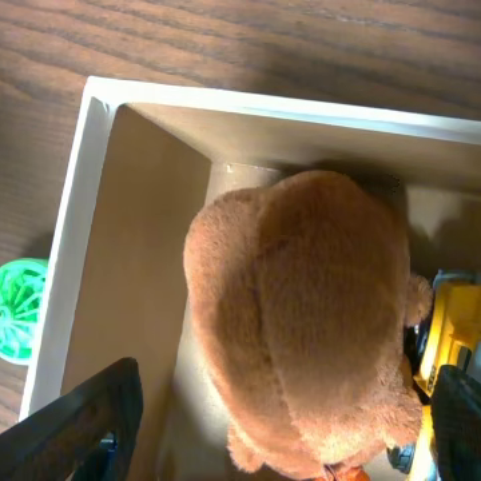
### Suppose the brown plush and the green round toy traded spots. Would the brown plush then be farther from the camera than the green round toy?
yes

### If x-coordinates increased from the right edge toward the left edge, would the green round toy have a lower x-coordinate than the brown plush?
no

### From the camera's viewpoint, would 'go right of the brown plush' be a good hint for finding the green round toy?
no

